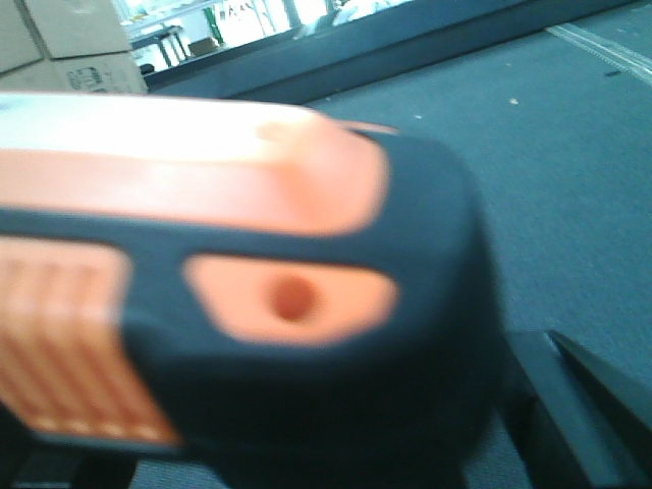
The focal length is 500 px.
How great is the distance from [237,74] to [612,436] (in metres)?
0.70

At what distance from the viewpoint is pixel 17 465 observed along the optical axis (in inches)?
2.92

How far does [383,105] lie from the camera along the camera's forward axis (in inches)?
23.82

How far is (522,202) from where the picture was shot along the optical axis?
34.6 centimetres

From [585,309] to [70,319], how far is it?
0.25 meters

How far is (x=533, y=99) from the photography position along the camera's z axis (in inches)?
19.32

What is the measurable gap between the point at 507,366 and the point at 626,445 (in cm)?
2.0

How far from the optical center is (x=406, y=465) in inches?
2.44

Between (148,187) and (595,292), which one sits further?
(595,292)

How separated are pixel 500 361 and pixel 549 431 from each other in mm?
16

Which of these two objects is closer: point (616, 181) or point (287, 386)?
point (287, 386)

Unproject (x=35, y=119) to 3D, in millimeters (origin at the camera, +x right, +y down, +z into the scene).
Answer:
(-42, -16, 75)

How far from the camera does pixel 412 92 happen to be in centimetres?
61.8

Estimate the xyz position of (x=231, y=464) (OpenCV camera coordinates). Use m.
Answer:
(-0.011, 0.027, 0.059)

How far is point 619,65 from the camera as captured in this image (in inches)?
19.57

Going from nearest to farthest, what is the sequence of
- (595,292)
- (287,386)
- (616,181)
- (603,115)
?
(287,386)
(595,292)
(616,181)
(603,115)

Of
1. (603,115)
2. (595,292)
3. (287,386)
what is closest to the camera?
(287,386)

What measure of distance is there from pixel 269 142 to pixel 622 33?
25.66 inches

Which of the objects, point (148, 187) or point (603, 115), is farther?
point (603, 115)

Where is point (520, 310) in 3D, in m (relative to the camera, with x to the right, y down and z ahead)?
(0.102, 0.042, 0.264)

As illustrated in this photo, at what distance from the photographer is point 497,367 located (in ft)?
0.22

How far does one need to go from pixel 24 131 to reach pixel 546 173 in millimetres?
361

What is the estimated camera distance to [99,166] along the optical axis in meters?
0.06
